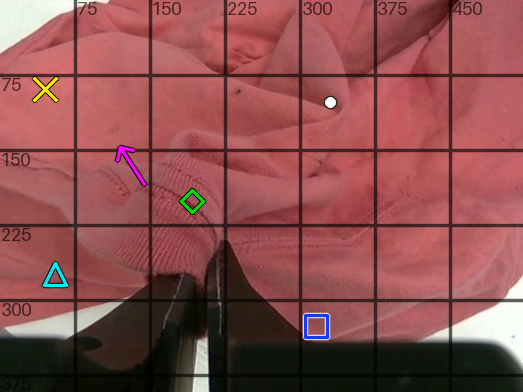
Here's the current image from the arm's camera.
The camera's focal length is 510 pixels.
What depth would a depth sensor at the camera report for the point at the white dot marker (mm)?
Looks like 236 mm.
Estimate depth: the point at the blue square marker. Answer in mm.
It's 228 mm away.
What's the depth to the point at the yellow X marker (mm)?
It's about 251 mm away.
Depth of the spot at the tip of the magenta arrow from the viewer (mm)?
Its depth is about 246 mm.
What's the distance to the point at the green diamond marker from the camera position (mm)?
The camera is 138 mm from the point at the green diamond marker.
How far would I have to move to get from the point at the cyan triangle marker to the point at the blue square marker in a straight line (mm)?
approx 167 mm
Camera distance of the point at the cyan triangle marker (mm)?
Somewhere near 301 mm.
